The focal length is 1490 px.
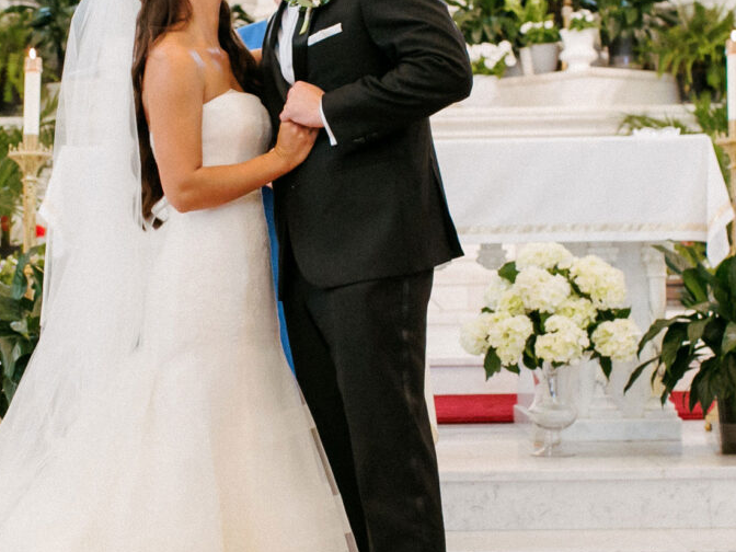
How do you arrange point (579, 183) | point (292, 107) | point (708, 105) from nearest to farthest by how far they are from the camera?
point (292, 107) → point (579, 183) → point (708, 105)

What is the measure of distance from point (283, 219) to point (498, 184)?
8.19 ft

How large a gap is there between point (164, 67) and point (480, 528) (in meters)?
2.10

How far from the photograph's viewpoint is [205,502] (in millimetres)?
2836

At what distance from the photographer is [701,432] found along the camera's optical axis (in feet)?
18.4

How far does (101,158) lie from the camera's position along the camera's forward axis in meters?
3.01

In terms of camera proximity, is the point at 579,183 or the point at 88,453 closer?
the point at 88,453

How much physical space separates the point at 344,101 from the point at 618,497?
217cm

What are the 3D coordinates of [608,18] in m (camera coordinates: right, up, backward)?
(1.47, 1.59, -9.31)

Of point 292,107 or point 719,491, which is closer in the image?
point 292,107

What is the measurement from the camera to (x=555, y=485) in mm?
4463

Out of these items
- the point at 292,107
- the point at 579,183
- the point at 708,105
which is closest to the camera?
the point at 292,107

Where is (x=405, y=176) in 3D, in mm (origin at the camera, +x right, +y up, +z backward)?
(70, 187, -2820)

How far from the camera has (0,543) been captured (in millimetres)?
2940

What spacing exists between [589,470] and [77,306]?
2004 mm

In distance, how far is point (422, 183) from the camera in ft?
9.34

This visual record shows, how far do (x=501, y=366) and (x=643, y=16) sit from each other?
516 cm

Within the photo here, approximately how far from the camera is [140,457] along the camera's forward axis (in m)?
2.88

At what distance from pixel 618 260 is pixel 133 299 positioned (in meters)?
2.89

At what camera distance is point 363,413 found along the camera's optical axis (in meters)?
2.79

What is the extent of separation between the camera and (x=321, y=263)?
2.81 m

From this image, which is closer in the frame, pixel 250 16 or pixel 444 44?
pixel 444 44

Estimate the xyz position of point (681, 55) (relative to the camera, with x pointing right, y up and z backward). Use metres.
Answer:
(1.89, 1.34, -9.18)
